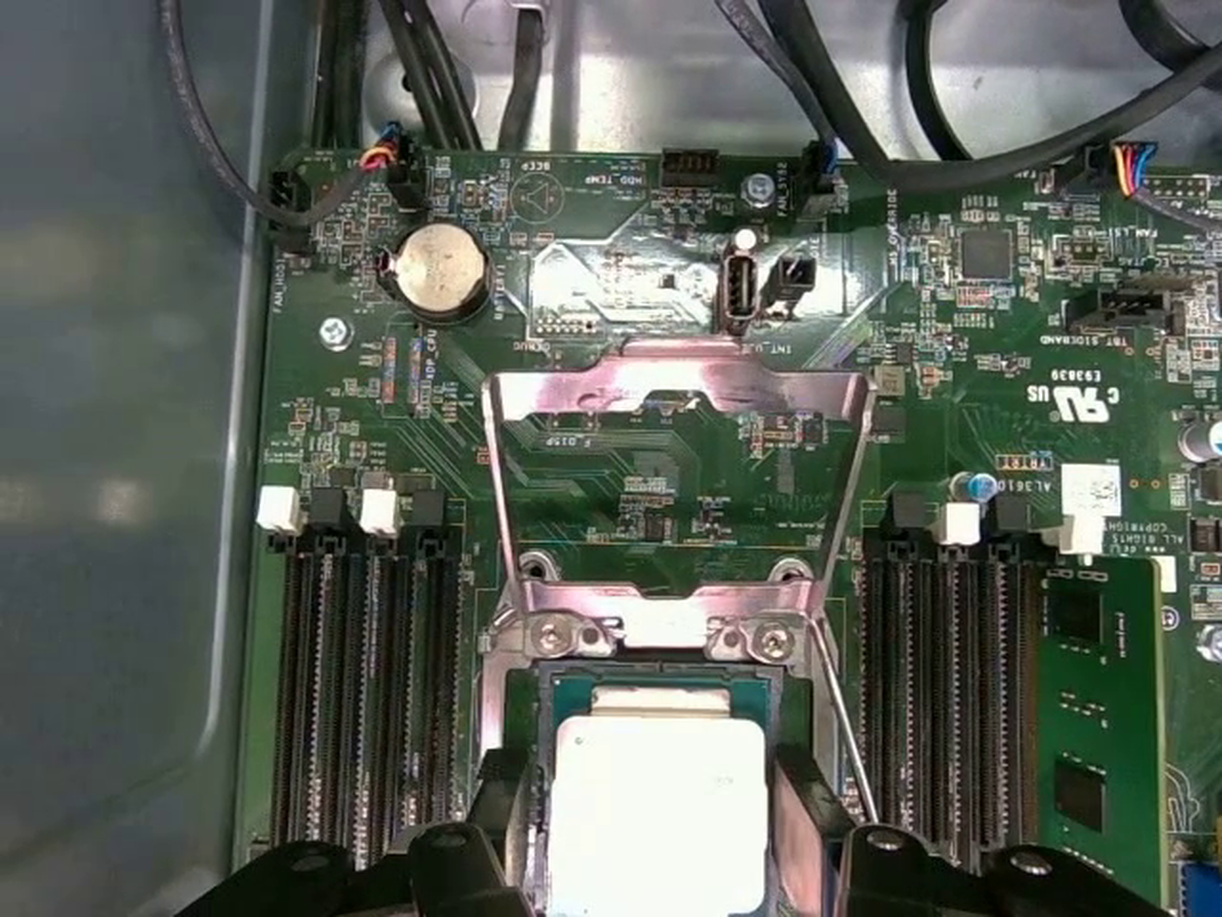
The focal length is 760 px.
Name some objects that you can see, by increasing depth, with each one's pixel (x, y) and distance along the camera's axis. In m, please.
black cable: [772, 48], 0.123 m
green motherboard: [1024, 608], 0.157 m
cylindrical capacitor: [978, 488], 0.158 m
black RAM slot: [995, 575], 0.158 m
black RAM slot: [944, 715], 0.158 m
black RAM slot: [291, 736], 0.160 m
black RAM slot: [388, 612], 0.161 m
cylindrical capacitor: [1201, 442], 0.161 m
black RAM slot: [436, 614], 0.162 m
black cable: [921, 169], 0.162 m
cylindrical capacitor: [442, 272], 0.165 m
black cable: [928, 106], 0.179 m
black cable: [436, 54], 0.185 m
black cable: [407, 48], 0.185 m
black cable: [529, 31], 0.191 m
black cable: [329, 33], 0.192 m

